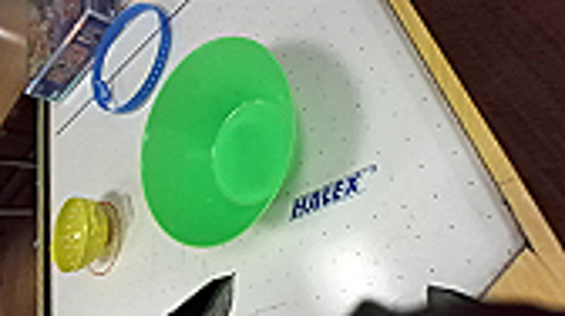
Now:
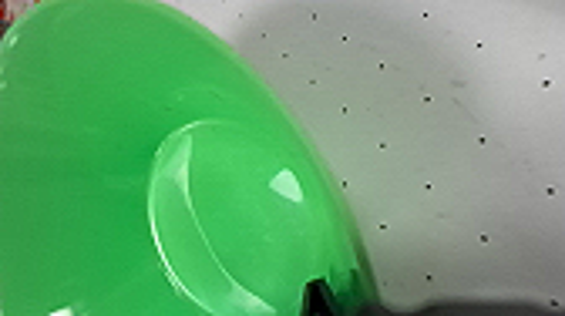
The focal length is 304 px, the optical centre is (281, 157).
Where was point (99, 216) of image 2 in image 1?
[187, 87]
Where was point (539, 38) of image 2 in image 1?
[385, 76]
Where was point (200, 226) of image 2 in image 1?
[232, 111]
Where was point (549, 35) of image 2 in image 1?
[388, 76]
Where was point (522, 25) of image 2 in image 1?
[384, 70]
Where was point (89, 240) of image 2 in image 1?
[180, 96]
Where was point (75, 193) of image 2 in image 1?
[182, 72]
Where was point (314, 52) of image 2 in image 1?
[315, 47]
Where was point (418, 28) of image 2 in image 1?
[355, 56]
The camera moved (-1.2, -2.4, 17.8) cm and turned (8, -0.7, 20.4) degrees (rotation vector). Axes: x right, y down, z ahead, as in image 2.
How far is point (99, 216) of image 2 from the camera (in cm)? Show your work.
Match in image 1: (187, 87)
Lens distortion: small
With the camera's turn undone = (187, 87) rotated by (-8, 0.7, -20.4) degrees = (182, 165)
Shift in x = 182 - 99 = 83 px
Pixels from centre = 182 - 281 = -99 px
Depth = (focal length * move right - pixels from centre * move ahead) / shift = (304 * (-1.2) - (-99) * 17.8) / 83 = (-364.8 - (-1762.2)) / 83 = 1397.4 / 83 = 16.8 cm
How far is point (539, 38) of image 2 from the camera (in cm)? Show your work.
Match in image 1: (385, 76)
Lens distortion: small
With the camera's turn undone = (385, 76) rotated by (-8, 0.7, -20.4) degrees = (359, 89)
Shift in x = 359 - 539 = -180 px
Pixels from centre = 359 - 281 = 78 px
Depth = (focal length * move right - pixels from centre * move ahead) / shift = (304 * (-1.2) - 78 * 17.8) / (-180) = (-364.8 - 1388.4) / (-180) = -1753.2 / (-180) = 9.7 cm
